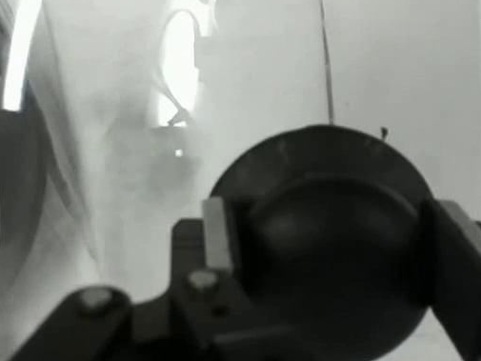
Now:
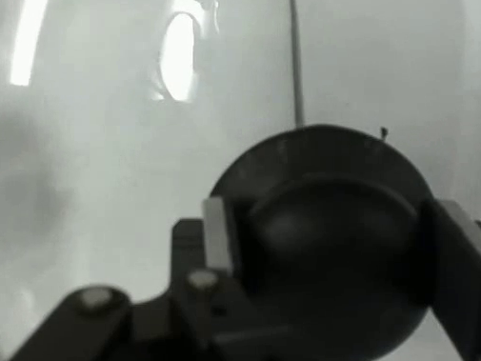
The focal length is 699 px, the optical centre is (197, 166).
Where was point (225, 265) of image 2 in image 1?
on the gripper
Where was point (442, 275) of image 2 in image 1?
on the gripper
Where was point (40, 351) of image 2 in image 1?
on the gripper
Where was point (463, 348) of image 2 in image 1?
on the gripper
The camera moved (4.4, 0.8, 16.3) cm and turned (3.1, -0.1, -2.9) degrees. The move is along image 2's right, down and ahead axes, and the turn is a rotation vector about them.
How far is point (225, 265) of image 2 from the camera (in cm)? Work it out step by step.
Same point in image 1: it moves with the camera, so can't triangulate
Depth by eye ~ 13.2 cm
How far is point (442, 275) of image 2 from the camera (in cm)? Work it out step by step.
Same point in image 1: it moves with the camera, so can't triangulate
Depth by eye ~ 15.8 cm
